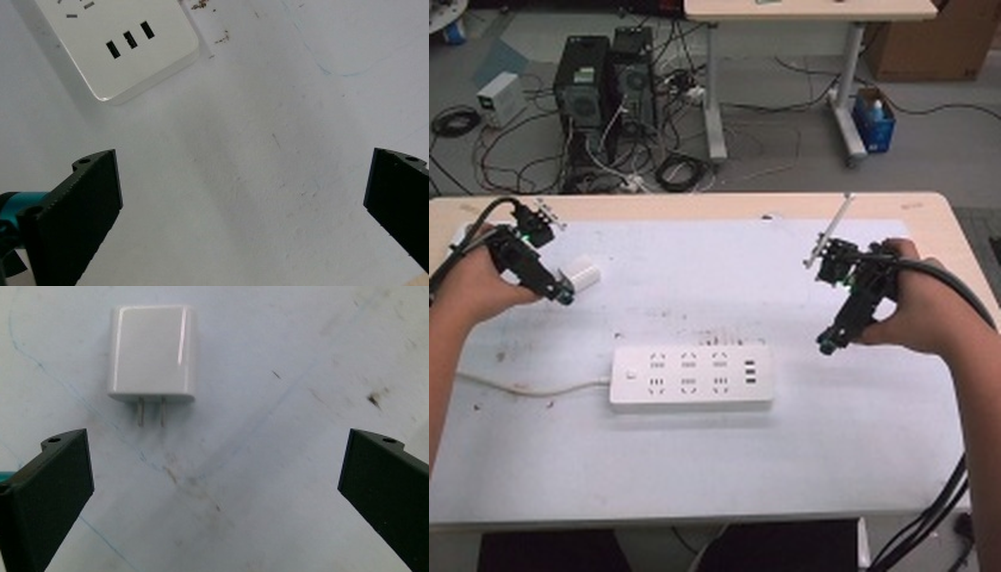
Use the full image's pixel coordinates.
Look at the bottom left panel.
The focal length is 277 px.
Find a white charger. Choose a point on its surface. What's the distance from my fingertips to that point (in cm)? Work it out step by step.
Where the fingertips would meet: pixel (215, 453), depth ≈ 11.2 cm
White charger: pixel (153, 352), depth ≈ 14.1 cm
Forward = object depth - fingertip depth = 14.1 - 11.2 = 2.9 cm
Right of the fingertips ≈ -2.9 cm
Down from the fingertips ≈ -5.0 cm
Distance = √(forward² + right² + down²) = √(2.9² + (-2.9)² + (-5.0)²) = 6.5 cm
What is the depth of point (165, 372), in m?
0.140
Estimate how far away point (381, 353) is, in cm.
16.2
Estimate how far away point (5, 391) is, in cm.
17.3
